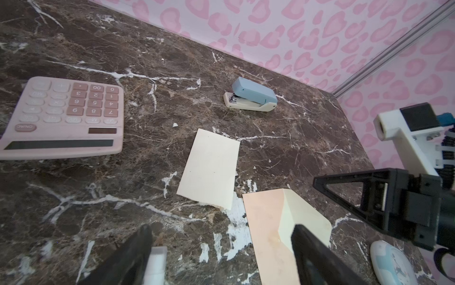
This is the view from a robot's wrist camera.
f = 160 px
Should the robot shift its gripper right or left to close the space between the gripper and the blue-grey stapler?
right

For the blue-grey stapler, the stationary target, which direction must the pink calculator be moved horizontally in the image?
right

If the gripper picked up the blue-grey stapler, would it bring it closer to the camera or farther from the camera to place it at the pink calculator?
closer

